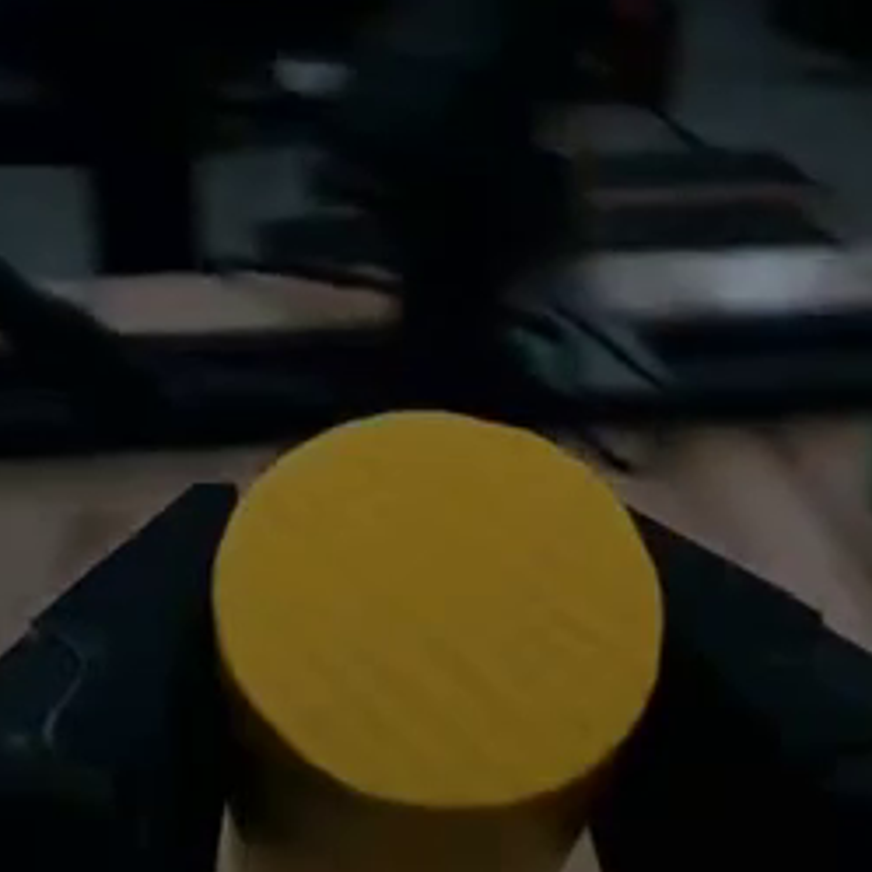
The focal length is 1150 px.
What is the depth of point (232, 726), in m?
0.078
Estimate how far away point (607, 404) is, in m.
0.483
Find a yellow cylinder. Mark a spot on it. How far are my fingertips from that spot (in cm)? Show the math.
Where the fingertips would meet: pixel (396, 529), depth: about 10.9 cm
Yellow cylinder: pixel (436, 579), depth: about 7.3 cm
Forward = object depth - fingertip depth = 7.3 - 10.9 = -3.6 cm
Right of the fingertips: about -0.1 cm
Down from the fingertips: about -0.3 cm
Straight-line distance = sqrt(forward^2 + right^2 + down^2) = sqrt((-3.6)^2 + (-0.1)^2 + (-0.3)^2) = 3.6 cm
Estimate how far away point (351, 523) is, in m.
0.075
